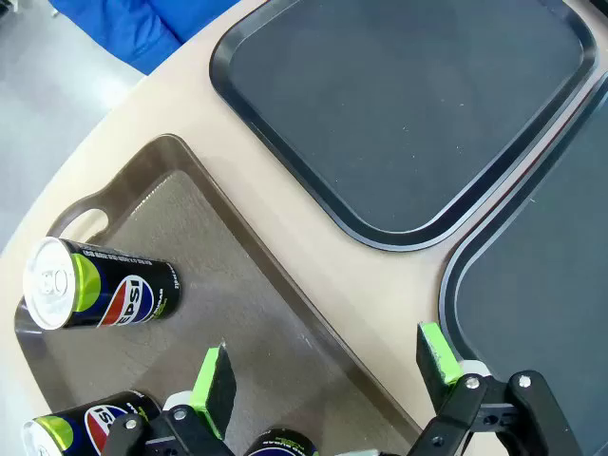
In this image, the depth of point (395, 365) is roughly 231 mm.
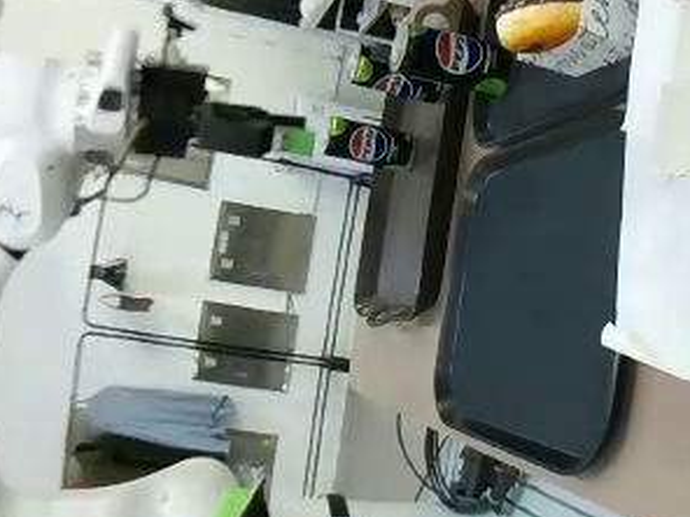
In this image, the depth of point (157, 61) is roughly 739 mm.
